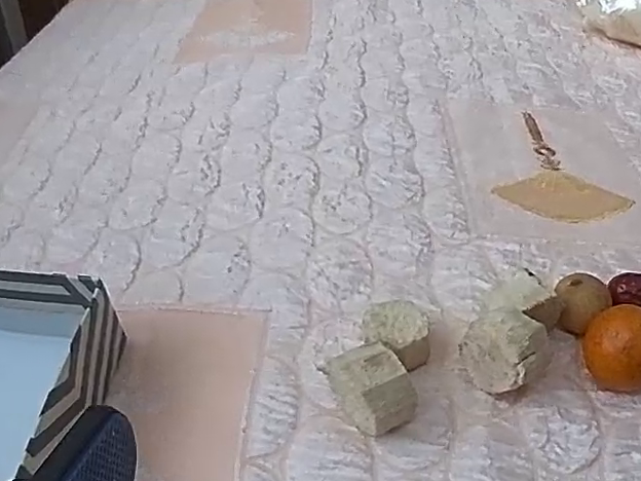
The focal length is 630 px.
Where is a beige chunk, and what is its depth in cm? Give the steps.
Pixel: (375, 393)
Endpoints: (354, 350), (393, 428)
Size in the image = √((393 - 354)² + (428 - 350)²) = 87 px
Physical size ≈ 2.9 cm
Distance = focal length × physical size / size in the image = 630 × 2.9 / 87 = 21.0 cm
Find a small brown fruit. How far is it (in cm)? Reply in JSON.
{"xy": [586, 295], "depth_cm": 24.5}
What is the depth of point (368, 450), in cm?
21.4
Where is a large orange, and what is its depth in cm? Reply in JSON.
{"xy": [626, 346], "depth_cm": 21.7}
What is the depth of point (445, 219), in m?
0.306
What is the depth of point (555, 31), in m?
0.486
